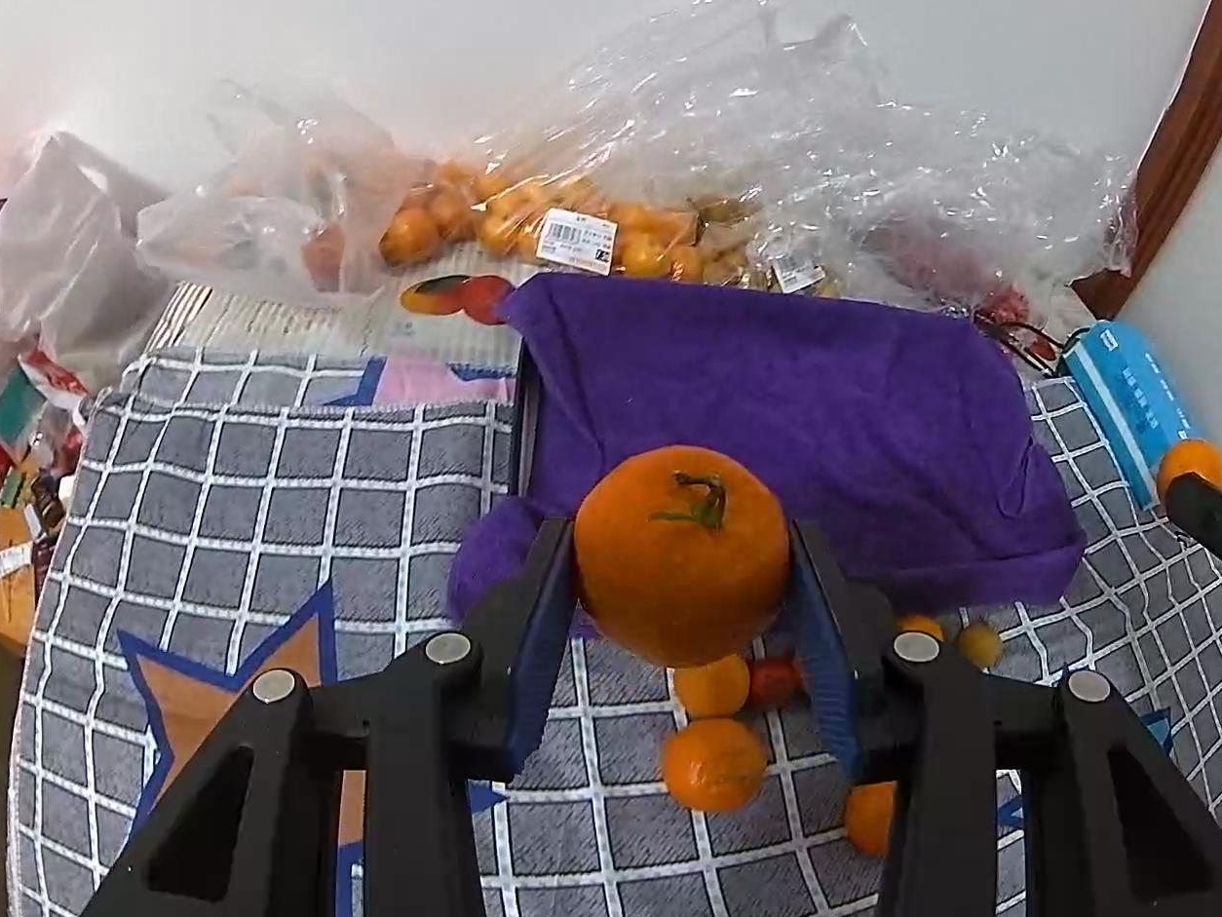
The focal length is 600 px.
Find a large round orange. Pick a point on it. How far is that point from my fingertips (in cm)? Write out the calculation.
Where the fingertips would meet: at (677, 538), depth ≈ 13.1 cm
Large round orange: at (681, 538), depth ≈ 9.7 cm
Forward = object depth - fingertip depth = 9.7 - 13.1 = -3.4 cm
Right of the fingertips ≈ 0.1 cm
Down from the fingertips ≈ -0.9 cm
Straight-line distance = √(forward² + right² + down²) = √((-3.4)² + 0.1² + (-0.9)²) = 3.5 cm
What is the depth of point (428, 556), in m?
0.25
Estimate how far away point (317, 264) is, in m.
0.28
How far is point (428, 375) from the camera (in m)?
0.33
